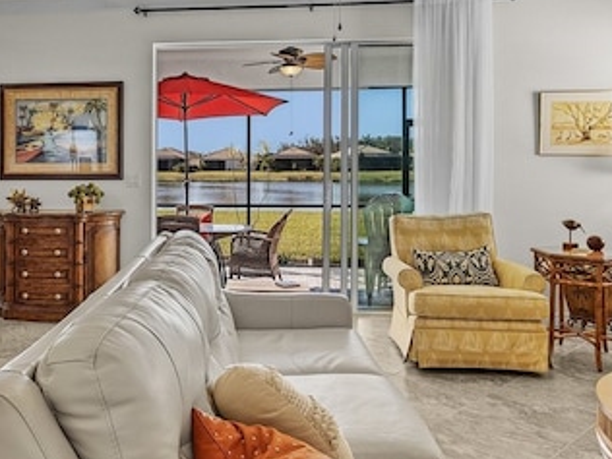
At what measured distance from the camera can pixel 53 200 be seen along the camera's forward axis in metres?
5.19

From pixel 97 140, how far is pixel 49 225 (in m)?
0.87

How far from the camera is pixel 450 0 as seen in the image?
4950mm

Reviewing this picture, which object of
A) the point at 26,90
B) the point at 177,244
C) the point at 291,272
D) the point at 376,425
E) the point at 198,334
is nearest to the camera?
the point at 198,334

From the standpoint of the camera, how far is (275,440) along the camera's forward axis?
4.24 ft

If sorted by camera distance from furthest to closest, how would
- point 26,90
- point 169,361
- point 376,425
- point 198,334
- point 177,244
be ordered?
point 26,90 > point 177,244 > point 376,425 > point 198,334 > point 169,361

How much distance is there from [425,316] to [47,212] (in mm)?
3052

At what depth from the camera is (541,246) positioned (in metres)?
5.29

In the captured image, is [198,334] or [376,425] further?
[376,425]

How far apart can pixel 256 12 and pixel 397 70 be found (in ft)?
4.19

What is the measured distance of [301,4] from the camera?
4.99 meters

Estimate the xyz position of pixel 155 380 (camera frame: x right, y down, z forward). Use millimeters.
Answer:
(-282, 278, 1164)

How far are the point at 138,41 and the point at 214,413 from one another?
13.9 ft

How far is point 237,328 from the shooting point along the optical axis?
3.20 meters

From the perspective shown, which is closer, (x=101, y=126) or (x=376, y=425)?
(x=376, y=425)

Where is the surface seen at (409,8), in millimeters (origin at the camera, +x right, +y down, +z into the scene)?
(836, -1815, 5089)

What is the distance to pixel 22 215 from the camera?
4717 mm

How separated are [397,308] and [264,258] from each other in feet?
5.56

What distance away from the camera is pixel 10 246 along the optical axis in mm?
4758

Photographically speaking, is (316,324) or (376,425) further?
(316,324)

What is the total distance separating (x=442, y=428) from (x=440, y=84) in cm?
277

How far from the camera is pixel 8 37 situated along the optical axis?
4.97 m

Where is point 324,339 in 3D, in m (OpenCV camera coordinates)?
(0.07, 0.50, 2.97)
